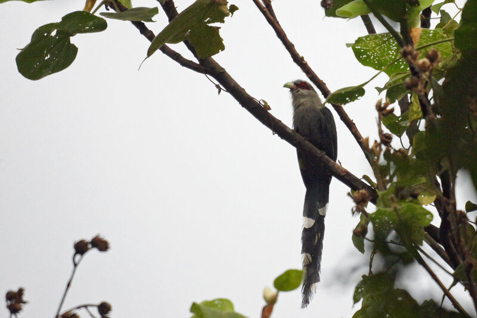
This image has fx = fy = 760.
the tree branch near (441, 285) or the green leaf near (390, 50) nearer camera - the tree branch
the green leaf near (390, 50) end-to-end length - 20.9 cm
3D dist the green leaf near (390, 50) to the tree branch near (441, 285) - 54.4 cm
